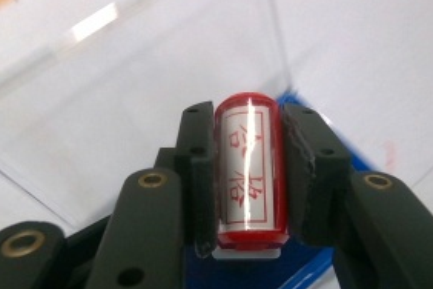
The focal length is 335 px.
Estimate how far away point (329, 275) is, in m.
0.165
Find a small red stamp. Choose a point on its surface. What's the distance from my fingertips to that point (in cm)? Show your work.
Where the fingertips would meet: pixel (238, 148), depth ≈ 10.8 cm
Small red stamp: pixel (247, 182), depth ≈ 10.1 cm
Forward = object depth − fingertip depth = 10.1 − 10.8 = -0.7 cm
Right of the fingertips ≈ 0.2 cm
Down from the fingertips ≈ 1.0 cm
Straight-line distance = √(forward² + right² + down²) = √((-0.7)² + 0.2² + 1.0²) = 1.2 cm
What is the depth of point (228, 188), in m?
0.102
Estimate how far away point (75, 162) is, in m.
0.201
